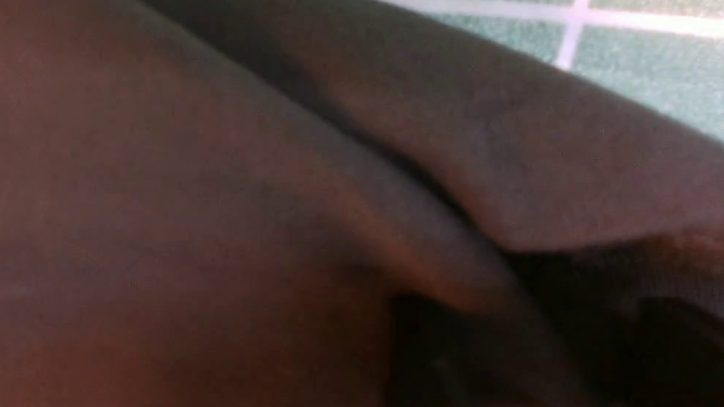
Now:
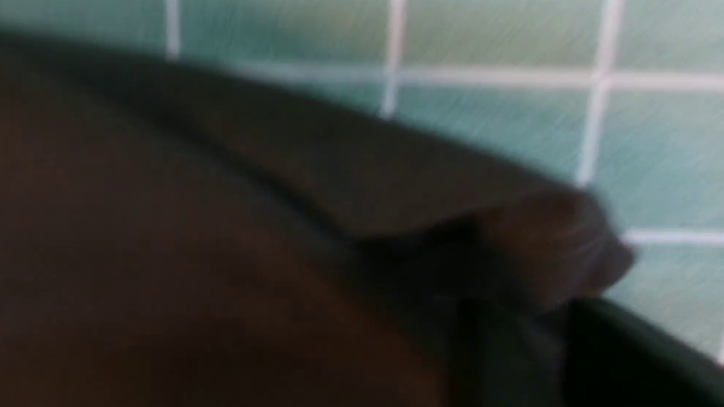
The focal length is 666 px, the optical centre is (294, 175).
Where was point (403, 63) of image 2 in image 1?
[595, 0]
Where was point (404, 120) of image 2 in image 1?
[581, 78]
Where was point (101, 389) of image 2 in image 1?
[173, 382]
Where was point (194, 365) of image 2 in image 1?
[285, 363]
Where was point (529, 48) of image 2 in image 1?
out of view
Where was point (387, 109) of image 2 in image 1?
[561, 62]
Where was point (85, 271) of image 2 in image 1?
[161, 244]
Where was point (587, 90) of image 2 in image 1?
out of view
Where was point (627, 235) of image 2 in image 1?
out of view
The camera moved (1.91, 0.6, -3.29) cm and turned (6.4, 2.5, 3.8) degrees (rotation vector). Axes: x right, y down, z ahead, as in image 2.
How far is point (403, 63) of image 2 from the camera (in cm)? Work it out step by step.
In image 1: (595, 0)
Lens distortion: small
With the camera's turn undone = (595, 0) rotated by (-6.4, -2.5, -3.8) degrees = (545, 62)
Parallax in x = 545 - 403 = 142 px
Pixels from centre = 545 - 294 = 251 px
Depth = (focal length * move right - pixels from centre * move ahead) / parallax = (666 * 1.91 - 251 * (-3.29)) / 142 = (1272.06 - (-825.79)) / 142 = 2097.85 / 142 = 14.8 cm
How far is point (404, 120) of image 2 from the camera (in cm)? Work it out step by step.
In image 1: (581, 78)
Lens distortion: small
With the camera's turn undone = (581, 78) rotated by (-6.4, -2.5, -3.8) degrees = (540, 137)
Parallax in x = 540 - 404 = 136 px
Pixels from centre = 540 - 294 = 246 px
Depth = (focal length * move right - pixels from centre * move ahead) / parallax = (666 * 1.91 - 246 * (-3.29)) / 136 = (1272.06 - (-809.34)) / 136 = 2081.4 / 136 = 15.3 cm
